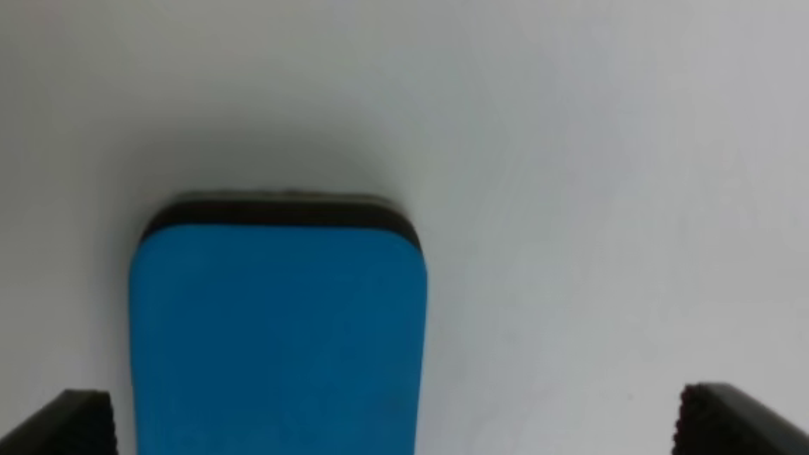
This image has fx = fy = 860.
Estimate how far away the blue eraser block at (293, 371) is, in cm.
14.1
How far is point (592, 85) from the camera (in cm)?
14.1
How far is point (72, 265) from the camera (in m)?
0.149
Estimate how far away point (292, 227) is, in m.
0.135
